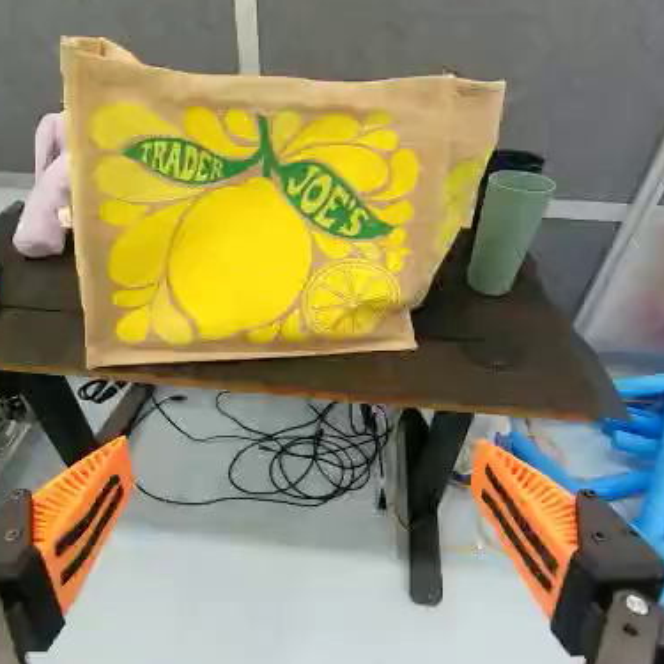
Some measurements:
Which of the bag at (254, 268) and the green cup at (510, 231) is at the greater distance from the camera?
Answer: The green cup.
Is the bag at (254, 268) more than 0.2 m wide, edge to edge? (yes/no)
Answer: Yes.
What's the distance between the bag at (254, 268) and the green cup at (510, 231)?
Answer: 395 mm.
